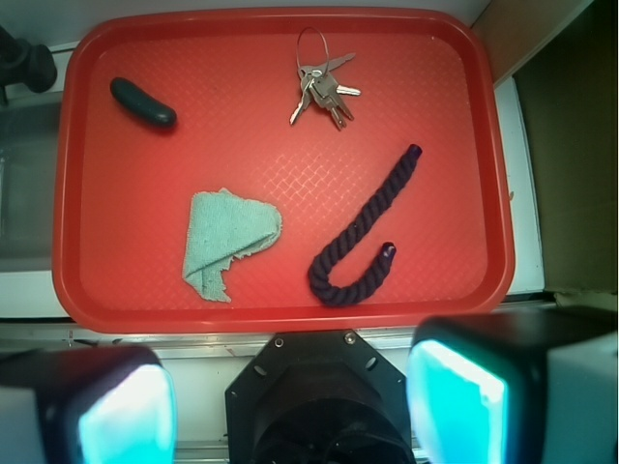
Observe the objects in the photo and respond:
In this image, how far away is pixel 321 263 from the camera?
0.908 ft

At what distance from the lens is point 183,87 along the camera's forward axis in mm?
293

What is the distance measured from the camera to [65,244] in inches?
10.46

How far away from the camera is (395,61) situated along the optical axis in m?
0.302

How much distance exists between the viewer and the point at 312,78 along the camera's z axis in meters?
0.290

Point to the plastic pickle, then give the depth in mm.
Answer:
[141,102], 273 mm

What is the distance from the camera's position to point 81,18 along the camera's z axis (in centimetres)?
28.0

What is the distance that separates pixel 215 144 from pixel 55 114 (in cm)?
16.4

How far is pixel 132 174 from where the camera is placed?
28.6 cm

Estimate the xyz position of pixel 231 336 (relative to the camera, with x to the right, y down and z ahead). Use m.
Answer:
(-0.054, 0.087, 0.277)

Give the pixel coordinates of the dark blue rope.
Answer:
(350, 235)

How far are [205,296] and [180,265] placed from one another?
1.40 inches

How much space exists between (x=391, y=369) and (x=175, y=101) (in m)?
0.307

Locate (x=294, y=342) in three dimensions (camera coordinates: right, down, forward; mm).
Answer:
(0, 89, 266)

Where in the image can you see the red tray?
(485, 145)

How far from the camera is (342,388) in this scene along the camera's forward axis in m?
0.211

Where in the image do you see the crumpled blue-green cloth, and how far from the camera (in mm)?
[227,242], 272 mm
